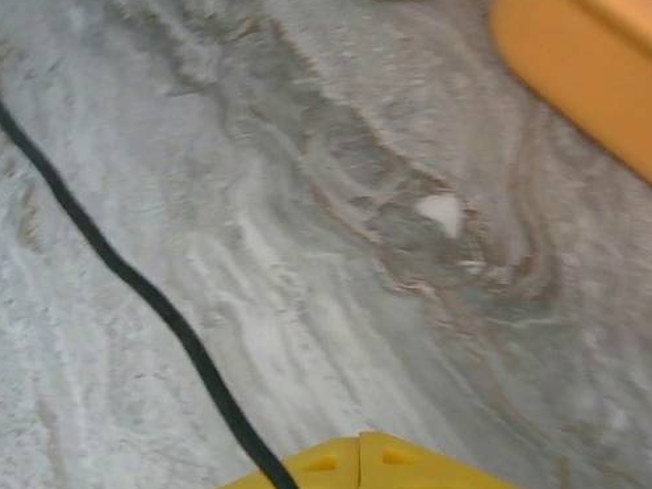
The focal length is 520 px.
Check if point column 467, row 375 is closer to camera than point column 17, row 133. Yep
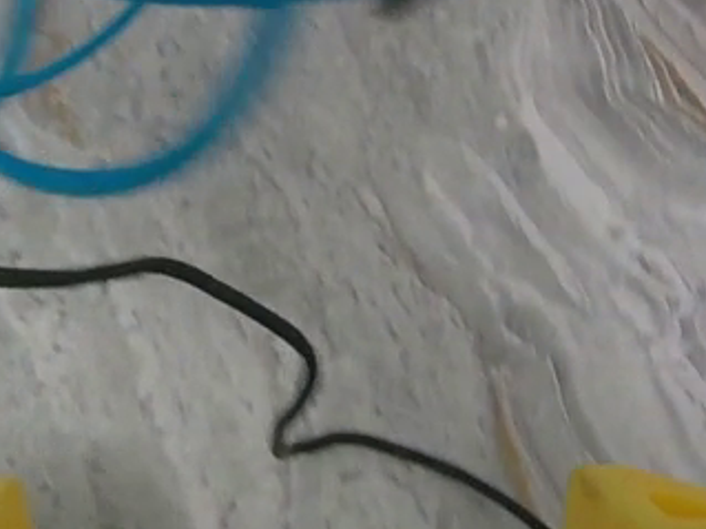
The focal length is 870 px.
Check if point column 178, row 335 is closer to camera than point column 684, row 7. Yep
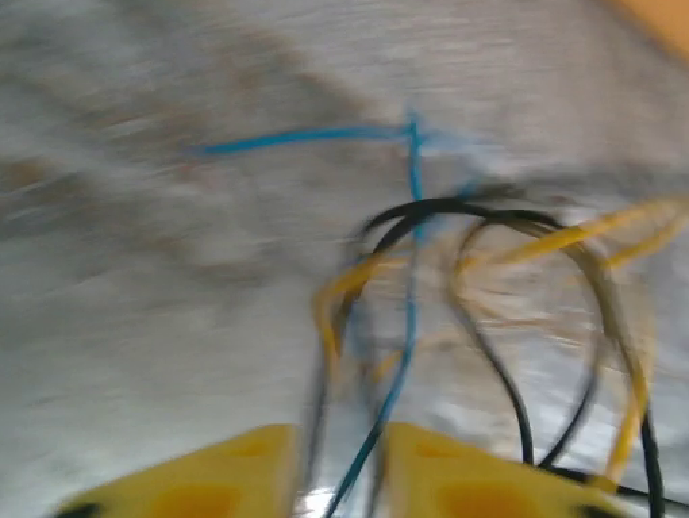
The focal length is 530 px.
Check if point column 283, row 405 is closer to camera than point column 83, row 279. Nope
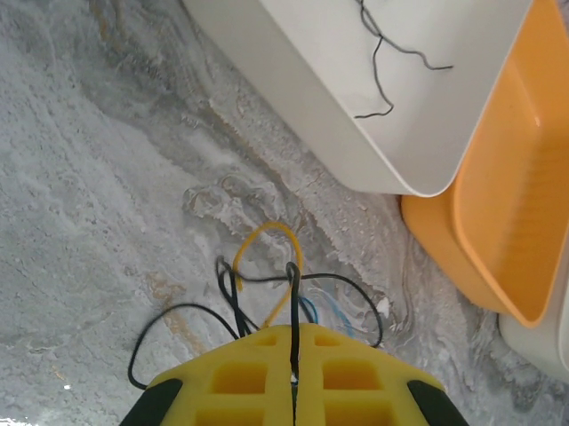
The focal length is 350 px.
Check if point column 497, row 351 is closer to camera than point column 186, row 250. Nope
